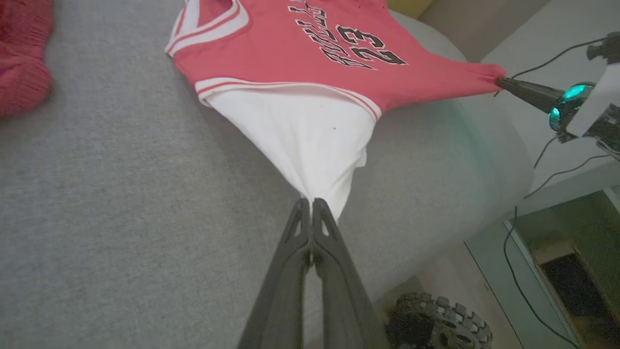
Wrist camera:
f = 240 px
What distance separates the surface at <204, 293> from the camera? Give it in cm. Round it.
15

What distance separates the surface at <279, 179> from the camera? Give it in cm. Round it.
20

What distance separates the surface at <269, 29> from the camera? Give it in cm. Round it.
25

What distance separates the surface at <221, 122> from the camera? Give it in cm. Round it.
19

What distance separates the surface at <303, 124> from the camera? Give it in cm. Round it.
15

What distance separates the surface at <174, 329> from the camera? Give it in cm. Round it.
14

